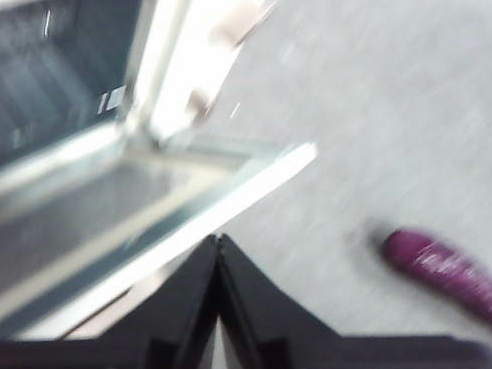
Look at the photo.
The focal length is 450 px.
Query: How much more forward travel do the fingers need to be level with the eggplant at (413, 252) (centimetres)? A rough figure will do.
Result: About 21 centimetres.
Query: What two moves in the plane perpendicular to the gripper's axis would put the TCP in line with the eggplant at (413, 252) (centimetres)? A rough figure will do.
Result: Right 16 centimetres, then down 13 centimetres.
